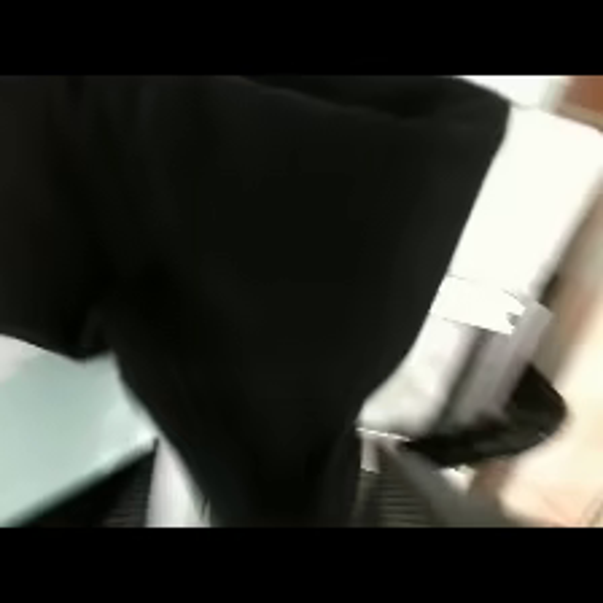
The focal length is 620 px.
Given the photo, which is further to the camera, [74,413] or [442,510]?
[74,413]

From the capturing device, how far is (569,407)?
0.433 m

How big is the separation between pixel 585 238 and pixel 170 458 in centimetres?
33.2

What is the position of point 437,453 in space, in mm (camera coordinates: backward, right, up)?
(-439, 125, -84)

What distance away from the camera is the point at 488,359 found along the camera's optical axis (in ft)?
1.371

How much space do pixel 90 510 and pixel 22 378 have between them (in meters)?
0.295

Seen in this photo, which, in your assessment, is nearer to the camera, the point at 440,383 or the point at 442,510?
the point at 442,510

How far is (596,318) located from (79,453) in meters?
0.362

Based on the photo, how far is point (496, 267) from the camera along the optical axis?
1.305ft

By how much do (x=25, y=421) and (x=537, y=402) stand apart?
35.2cm

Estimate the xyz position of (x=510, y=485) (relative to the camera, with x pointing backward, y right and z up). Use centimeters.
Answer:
(-45.1, 18.1, -11.0)

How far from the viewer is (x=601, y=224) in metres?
0.391

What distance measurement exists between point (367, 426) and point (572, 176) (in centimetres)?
20.6

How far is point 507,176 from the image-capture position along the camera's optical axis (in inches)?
14.91

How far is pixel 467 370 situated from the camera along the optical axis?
420 millimetres

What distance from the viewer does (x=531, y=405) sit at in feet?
1.410

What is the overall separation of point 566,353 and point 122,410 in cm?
30.4

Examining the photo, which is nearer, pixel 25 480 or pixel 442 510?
pixel 442 510

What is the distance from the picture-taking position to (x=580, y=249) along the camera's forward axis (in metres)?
0.397

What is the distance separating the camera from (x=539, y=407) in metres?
0.430

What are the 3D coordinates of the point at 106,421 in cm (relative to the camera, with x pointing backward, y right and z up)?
(-42.2, -10.6, -5.9)
